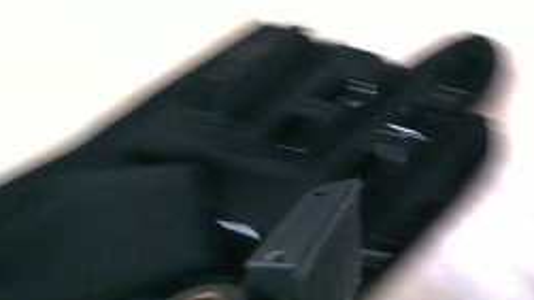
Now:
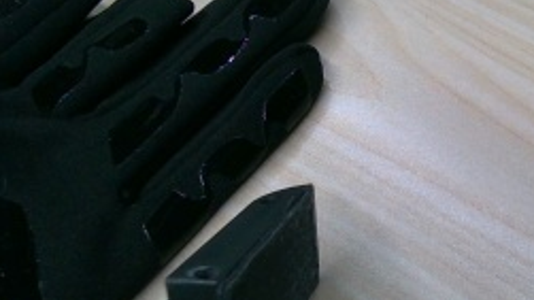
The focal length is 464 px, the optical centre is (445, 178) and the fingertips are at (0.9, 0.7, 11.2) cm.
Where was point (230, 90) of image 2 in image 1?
[420, 148]
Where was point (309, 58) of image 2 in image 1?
[478, 125]
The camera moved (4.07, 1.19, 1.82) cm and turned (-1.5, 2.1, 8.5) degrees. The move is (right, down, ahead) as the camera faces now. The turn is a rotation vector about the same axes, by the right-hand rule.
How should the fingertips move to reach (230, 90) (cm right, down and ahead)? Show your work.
Same point in image 1: (420, 148)
Lens distortion: small
Without the rotation = (420, 148) rotated by (1.5, -2.1, -8.5) degrees = (398, 141)
Shift in x = 398 - 230 = 168 px
Pixels from centre = 398 - 445 = -47 px
Depth = (focal length · move right - pixels from centre · move ahead) / shift = (464 · 4.07 - (-47) · 1.82) / 168 = (1888.48 - (-85.54)) / 168 = 1974.02 / 168 = 11.8 cm
Right of the camera = (x - centre x) · depth / focal length = (230 - 445) · 11.8 / 464 = -5.5 cm
Down from the camera = (y - centre y) · depth / focal length = (90 - 178) · 11.8 / 464 = -2.2 cm
From the fingertips = (right, down, depth) - fingertips = (-5.5, -2.2, 11.8) - (0.9, 0.7, 11.2) = (-6.4, -2.9, 0.6) cm
Between the fingers? no
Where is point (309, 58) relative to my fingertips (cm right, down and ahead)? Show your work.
Same point in image 1: (478, 125)
Lens distortion: small
Without the rotation = (478, 125) rotated by (1.5, -2.1, -8.5) degrees = (452, 110)
Shift in x = 452 - 309 = 143 px
Pixels from centre = 452 - 445 = 7 px
Depth = (focal length · move right - pixels from centre · move ahead) / shift = (464 · 4.07 - 7 · 1.82) / 143 = (1888.48 - 12.74) / 143 = 1875.74 / 143 = 13.1 cm
Right of the camera = (x - centre x) · depth / focal length = (309 - 445) · 13.1 / 464 = -3.8 cm
Down from the camera = (y - centre y) · depth / focal length = (58 - 178) · 13.1 / 464 = -3.4 cm
From the fingertips = (right, down, depth) - fingertips = (-3.8, -3.4, 13.1) - (0.9, 0.7, 11.2) = (-4.7, -4.1, 1.9) cm
Between the fingers? no
